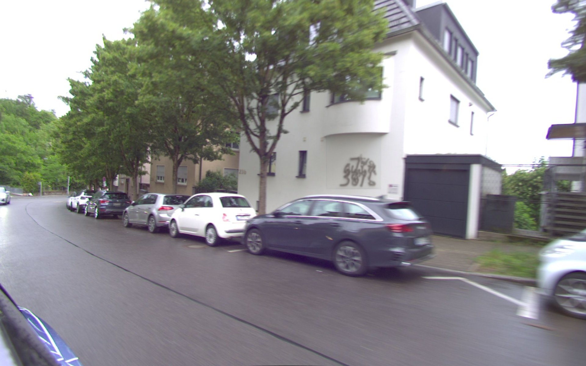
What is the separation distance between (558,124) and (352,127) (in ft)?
24.4

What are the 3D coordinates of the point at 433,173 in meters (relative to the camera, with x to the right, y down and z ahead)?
(5.07, -0.29, 10.61)

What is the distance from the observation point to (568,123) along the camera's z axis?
36.2ft

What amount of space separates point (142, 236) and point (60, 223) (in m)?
6.61

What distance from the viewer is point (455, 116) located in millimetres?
15744

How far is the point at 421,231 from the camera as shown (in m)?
5.23

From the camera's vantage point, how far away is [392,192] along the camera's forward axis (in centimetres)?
1122

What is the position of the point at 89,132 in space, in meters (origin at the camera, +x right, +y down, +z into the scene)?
(-12.39, -3.00, 18.93)

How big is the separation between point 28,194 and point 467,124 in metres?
77.6

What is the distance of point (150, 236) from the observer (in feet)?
34.5

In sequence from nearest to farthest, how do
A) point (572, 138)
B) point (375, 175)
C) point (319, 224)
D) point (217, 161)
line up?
point (319, 224) → point (375, 175) → point (572, 138) → point (217, 161)

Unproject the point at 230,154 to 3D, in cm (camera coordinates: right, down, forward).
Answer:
(-377, -174, 1986)

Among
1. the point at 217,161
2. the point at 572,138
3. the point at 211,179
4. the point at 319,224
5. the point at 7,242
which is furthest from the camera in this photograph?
the point at 211,179

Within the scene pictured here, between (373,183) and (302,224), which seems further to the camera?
(373,183)

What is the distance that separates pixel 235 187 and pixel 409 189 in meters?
12.8

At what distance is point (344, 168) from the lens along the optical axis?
13110 millimetres

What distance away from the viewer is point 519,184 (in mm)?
20946

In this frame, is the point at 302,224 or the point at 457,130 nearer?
the point at 302,224

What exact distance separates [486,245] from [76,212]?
22935mm

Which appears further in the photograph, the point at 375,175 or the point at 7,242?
the point at 375,175

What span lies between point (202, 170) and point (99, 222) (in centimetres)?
833

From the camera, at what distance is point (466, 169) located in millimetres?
9859

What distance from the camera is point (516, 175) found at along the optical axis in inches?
815
